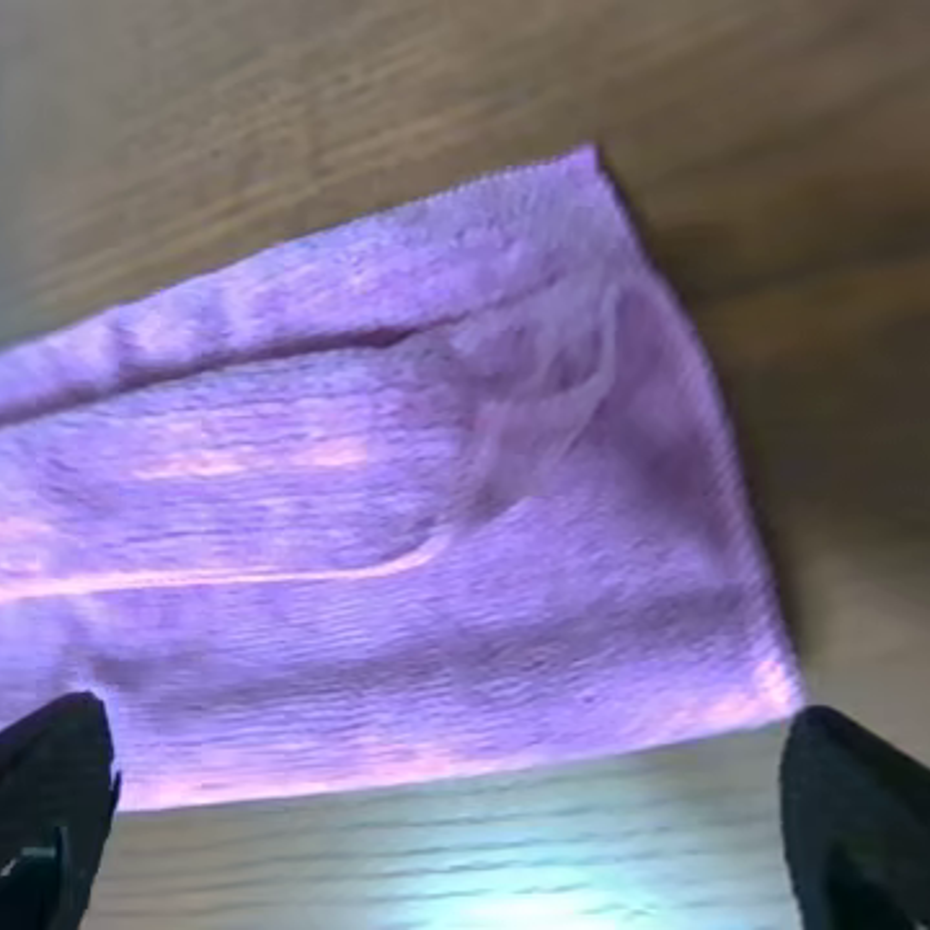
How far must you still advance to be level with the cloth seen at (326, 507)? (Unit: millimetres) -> 100 mm.
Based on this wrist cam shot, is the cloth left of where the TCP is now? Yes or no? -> Yes.
